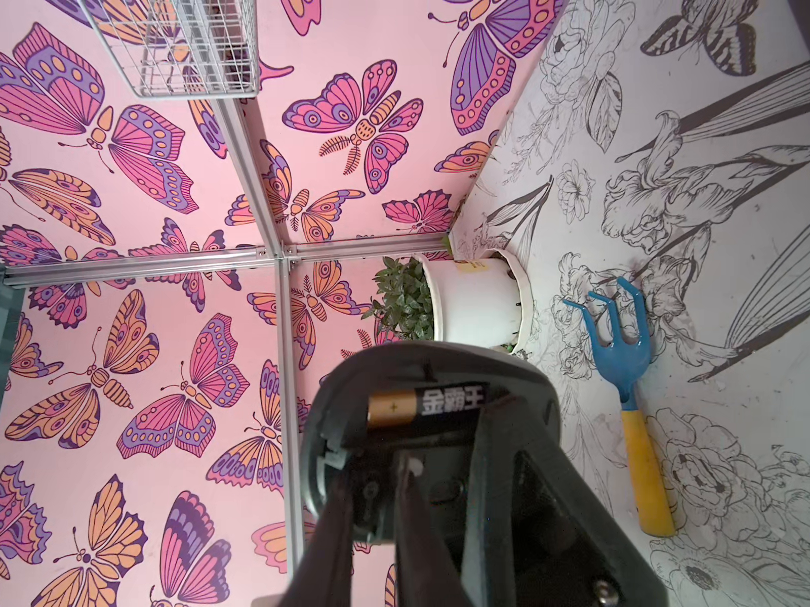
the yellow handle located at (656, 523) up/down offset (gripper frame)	Down: 8 inches
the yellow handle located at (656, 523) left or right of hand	Right
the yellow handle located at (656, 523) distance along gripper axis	5 inches
